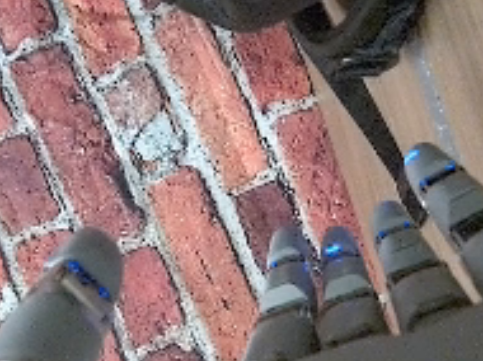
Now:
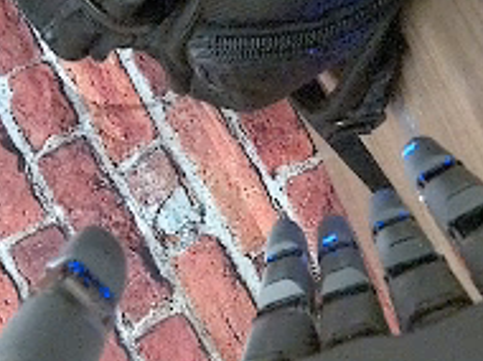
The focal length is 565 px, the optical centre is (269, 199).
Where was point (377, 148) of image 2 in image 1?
[384, 98]
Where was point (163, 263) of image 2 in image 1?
[138, 190]
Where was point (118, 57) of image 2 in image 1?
out of view
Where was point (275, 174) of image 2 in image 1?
[267, 110]
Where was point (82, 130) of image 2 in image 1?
[61, 36]
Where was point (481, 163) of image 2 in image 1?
out of view
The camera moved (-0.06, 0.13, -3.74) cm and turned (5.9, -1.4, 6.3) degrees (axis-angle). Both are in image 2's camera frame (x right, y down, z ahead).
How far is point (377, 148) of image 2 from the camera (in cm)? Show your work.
Same point in image 1: (384, 98)
Lens distortion: small, but non-square pixels can throw off triangulation
Depth ~ 41.3 cm
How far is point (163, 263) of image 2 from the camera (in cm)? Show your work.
Same point in image 1: (138, 190)
Lens distortion: small, but non-square pixels can throw off triangulation
Depth ~ 60.2 cm
